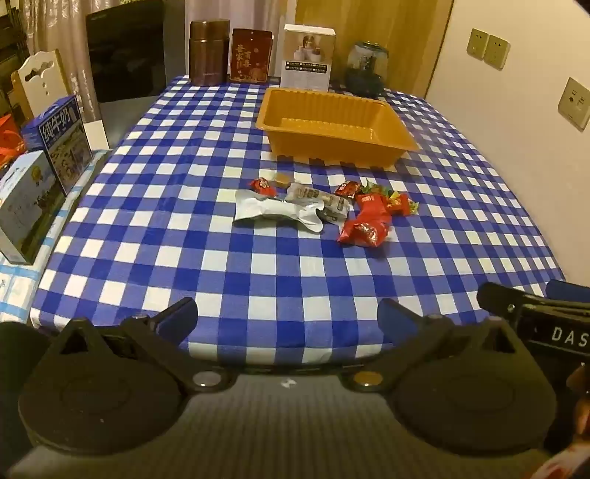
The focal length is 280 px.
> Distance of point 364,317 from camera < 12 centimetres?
No.
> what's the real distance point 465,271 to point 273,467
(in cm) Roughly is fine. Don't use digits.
Thirty-eight centimetres.
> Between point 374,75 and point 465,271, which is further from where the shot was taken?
Point 374,75.
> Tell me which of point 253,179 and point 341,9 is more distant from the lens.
Point 341,9.
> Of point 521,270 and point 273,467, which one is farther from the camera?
Point 521,270.
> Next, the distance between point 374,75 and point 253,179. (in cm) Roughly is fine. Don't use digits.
Fifty-seven centimetres.
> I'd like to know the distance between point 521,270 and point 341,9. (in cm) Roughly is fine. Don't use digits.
Eighty-two centimetres.
